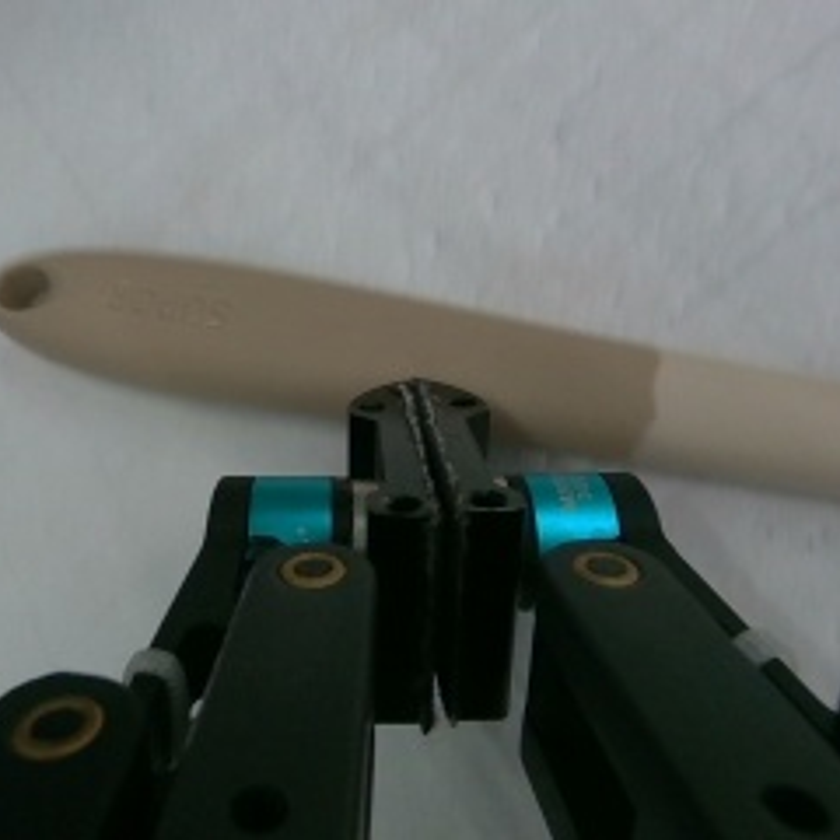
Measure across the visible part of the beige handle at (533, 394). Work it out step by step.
Actual size ≈ 1.4 cm
Edges: (526, 439), (545, 325)
Size in pixels = √((545 - 526)² + (439 - 325)²) = 116 px
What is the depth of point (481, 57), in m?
0.138
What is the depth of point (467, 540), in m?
0.073
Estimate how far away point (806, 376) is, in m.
0.100
